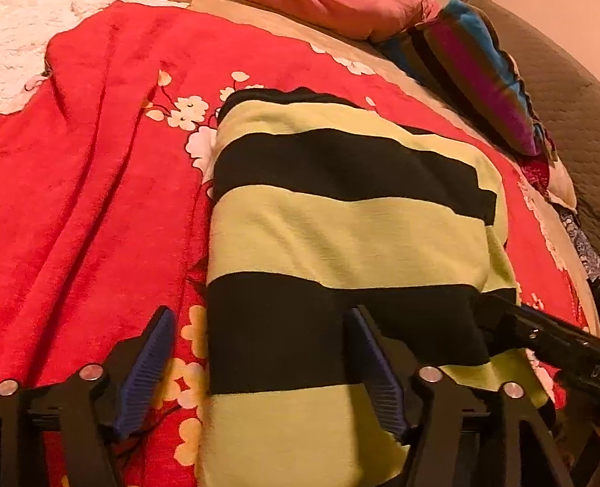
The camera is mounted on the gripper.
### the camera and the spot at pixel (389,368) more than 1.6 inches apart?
yes

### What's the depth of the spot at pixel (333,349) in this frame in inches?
4.1

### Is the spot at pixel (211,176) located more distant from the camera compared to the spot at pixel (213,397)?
yes

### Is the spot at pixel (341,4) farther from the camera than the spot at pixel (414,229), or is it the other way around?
spot at pixel (341,4)

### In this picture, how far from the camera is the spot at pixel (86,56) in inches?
6.5

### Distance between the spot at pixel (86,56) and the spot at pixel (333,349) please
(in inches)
10.3

